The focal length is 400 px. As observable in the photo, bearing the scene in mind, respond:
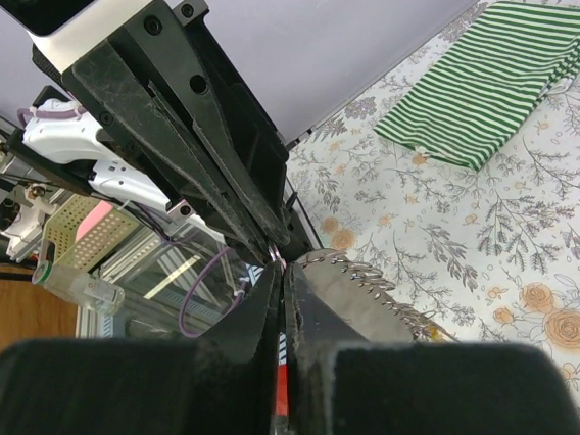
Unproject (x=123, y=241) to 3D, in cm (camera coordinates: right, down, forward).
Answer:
(-39.9, 5.7, 94.9)

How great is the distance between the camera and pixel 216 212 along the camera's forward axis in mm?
205

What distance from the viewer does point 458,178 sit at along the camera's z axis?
20.94 inches

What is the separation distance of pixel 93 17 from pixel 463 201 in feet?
1.508

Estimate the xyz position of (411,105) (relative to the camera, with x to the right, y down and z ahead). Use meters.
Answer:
(0.192, -0.177, 0.634)

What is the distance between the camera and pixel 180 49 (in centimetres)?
17.4

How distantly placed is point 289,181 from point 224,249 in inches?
6.92

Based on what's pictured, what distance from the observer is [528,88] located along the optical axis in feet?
1.703

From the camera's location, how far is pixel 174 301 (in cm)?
75.9

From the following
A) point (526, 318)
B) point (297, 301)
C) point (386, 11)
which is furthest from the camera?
point (386, 11)

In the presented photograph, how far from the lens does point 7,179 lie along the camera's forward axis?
26.42 inches

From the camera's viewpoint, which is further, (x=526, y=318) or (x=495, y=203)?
(x=495, y=203)

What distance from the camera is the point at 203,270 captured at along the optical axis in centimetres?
75.3

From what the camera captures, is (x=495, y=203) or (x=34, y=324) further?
(x=34, y=324)

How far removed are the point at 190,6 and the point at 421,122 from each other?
0.485 m

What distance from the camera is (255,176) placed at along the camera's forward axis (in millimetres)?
195

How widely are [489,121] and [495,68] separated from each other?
0.310 ft
